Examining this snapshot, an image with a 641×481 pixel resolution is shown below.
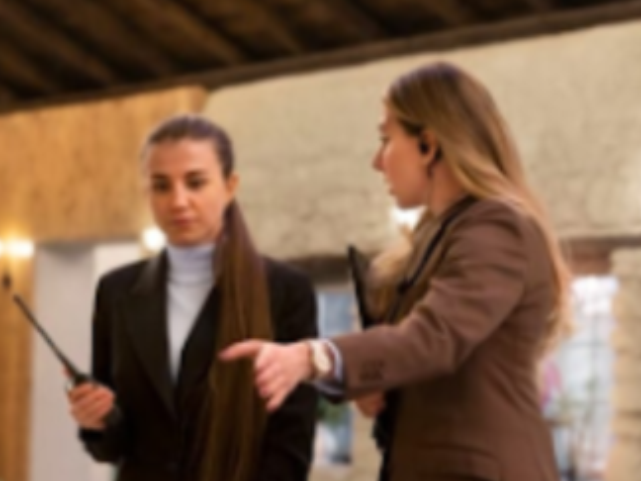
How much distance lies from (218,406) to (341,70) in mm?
6967

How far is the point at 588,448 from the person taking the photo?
8816 mm

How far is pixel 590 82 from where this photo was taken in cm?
879

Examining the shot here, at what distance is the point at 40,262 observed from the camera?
1206 cm

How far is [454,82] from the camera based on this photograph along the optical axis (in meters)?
2.71

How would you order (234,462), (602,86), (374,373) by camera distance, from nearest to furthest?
(374,373) < (234,462) < (602,86)

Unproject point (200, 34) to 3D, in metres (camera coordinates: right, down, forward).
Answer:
(-0.64, -1.10, 10.48)

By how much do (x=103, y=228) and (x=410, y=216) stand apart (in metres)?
3.02

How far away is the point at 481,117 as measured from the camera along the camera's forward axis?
274 cm

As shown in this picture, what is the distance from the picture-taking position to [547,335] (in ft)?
9.14

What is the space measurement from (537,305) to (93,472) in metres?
9.39

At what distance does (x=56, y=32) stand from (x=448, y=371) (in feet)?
29.0

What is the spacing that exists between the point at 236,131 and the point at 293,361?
27.2 ft

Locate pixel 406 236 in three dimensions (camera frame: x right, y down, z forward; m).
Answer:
(0.13, -0.01, 2.93)

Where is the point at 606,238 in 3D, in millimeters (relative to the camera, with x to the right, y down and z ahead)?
(1291, -11, 8692)

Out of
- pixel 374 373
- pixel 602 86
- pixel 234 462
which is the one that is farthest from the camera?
pixel 602 86

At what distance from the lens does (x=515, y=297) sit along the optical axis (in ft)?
8.65

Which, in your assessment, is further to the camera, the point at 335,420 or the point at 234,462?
the point at 335,420

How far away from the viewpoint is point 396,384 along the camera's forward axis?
2.55m

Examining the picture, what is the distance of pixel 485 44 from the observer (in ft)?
30.6

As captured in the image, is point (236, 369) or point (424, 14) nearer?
point (236, 369)

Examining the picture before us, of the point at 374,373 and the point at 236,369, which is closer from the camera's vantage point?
the point at 374,373

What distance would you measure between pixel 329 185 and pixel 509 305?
741 centimetres
